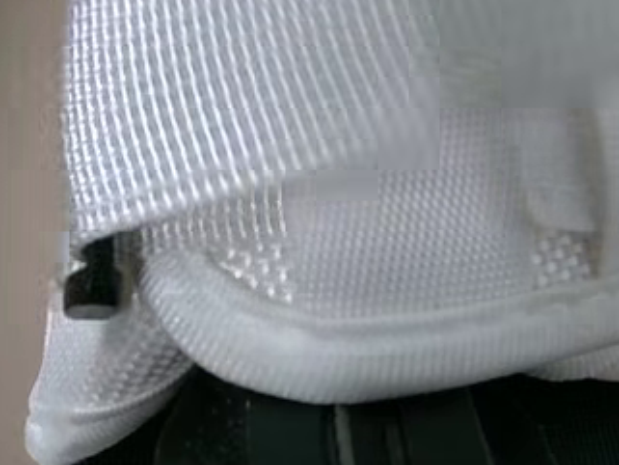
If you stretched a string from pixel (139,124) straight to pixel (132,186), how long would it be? about 0.005 m
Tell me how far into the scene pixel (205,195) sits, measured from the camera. about 0.060 m
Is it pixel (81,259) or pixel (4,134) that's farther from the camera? pixel (4,134)
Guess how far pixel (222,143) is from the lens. about 0.060 m
